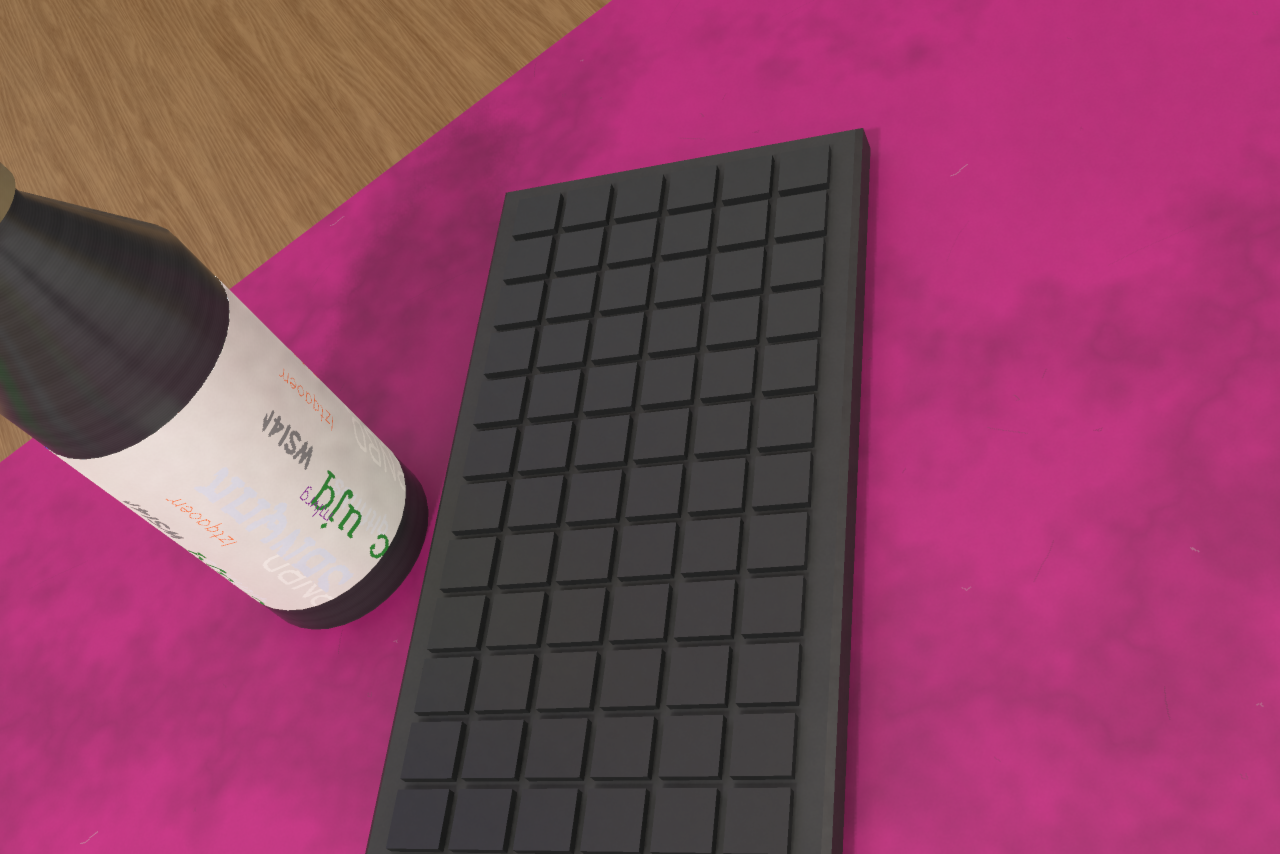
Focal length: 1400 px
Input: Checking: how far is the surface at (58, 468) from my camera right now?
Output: Around 20.9 inches.
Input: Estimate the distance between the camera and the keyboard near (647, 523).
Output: Around 15.8 inches.
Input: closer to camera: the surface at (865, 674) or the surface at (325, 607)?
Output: The surface at (865, 674).
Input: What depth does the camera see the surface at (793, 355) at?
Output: Around 16.1 inches.
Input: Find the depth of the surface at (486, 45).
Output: Around 82.9 inches.
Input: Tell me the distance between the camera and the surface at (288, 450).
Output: Around 15.3 inches.
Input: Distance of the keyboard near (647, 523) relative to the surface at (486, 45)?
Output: Around 71.7 inches.
